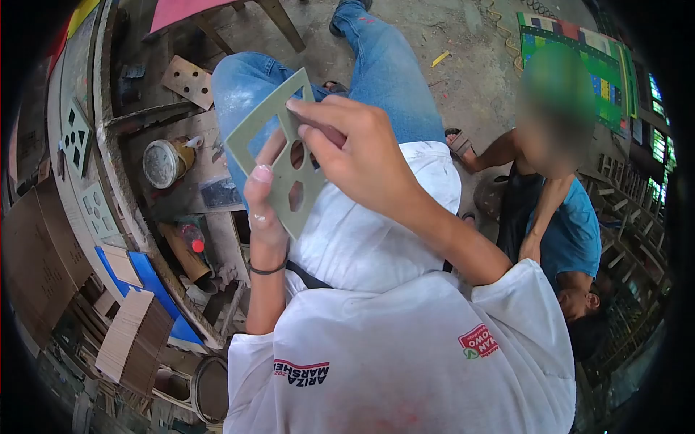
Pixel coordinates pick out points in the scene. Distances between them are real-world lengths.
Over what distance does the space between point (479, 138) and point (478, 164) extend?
16.7 cm

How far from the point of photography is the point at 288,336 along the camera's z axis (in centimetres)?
26.0

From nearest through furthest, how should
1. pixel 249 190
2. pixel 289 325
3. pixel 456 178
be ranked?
pixel 249 190 < pixel 289 325 < pixel 456 178

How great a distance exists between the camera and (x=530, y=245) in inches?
18.26

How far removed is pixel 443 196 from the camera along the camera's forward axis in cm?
30.6

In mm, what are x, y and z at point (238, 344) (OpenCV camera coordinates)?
(-164, 191, 284)

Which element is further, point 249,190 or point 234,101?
point 234,101

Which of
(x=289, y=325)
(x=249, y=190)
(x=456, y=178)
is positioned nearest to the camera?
(x=249, y=190)

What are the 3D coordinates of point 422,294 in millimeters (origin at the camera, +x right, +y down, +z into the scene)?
(98, 89, 254)

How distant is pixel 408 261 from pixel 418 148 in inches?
6.34

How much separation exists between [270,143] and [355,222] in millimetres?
147

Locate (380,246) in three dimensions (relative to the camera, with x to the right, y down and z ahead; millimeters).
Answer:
(47, 30, 278)

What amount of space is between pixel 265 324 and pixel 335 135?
263 mm

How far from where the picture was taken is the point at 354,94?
33.4 centimetres

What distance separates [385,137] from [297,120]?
0.09 m

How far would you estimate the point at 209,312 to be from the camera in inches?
31.94

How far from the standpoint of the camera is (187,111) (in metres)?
0.48

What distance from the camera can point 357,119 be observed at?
0.479 ft

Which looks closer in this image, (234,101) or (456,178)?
(234,101)

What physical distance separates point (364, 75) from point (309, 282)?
1.143ft

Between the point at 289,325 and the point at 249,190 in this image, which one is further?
the point at 289,325

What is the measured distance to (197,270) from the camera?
0.59 metres

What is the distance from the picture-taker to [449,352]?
174mm
